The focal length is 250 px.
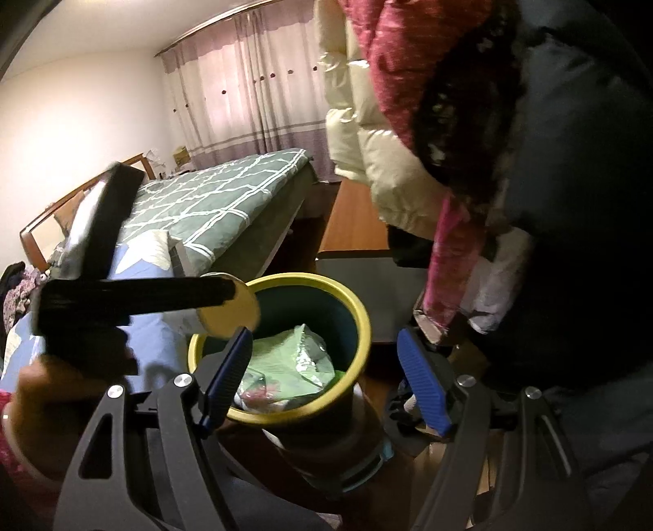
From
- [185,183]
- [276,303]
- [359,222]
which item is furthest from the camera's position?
[185,183]

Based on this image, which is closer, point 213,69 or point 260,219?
point 260,219

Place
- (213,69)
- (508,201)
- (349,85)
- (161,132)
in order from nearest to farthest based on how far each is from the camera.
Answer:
(508,201), (349,85), (213,69), (161,132)

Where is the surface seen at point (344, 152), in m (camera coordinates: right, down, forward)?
(0.030, -0.167, 0.339)

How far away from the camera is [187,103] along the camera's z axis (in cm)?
253.7

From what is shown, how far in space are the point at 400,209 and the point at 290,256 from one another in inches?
65.65

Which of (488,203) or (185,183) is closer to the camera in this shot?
(488,203)

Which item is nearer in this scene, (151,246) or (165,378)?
(165,378)

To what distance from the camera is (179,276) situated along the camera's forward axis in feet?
1.846

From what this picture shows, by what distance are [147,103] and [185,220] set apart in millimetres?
2884

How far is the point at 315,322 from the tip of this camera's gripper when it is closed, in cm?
27.9

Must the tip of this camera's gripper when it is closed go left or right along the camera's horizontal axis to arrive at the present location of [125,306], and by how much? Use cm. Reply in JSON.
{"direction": "left", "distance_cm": 10.9}

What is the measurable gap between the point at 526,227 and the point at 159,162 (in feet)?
12.456

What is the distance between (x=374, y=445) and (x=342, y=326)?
29.3cm

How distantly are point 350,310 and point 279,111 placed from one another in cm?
298.4

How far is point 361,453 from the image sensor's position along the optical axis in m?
0.396

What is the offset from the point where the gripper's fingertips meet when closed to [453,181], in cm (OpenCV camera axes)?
(10.9, -10.9, 5.4)

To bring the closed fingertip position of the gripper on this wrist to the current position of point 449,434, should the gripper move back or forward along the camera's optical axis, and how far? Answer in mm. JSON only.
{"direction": "back", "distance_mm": 73}

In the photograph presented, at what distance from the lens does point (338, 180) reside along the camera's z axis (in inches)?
112.03

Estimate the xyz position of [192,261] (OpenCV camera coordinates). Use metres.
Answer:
(-0.439, -0.018, 0.754)

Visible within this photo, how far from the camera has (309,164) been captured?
6.841ft

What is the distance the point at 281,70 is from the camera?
88.15 inches

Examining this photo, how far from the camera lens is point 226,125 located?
2705 mm

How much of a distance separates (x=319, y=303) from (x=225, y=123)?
326.1 centimetres

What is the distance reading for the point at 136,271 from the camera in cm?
37.5

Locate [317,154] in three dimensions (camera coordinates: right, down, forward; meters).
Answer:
(-0.080, -1.319, 2.742)

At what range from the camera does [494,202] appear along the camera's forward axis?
0.560 ft
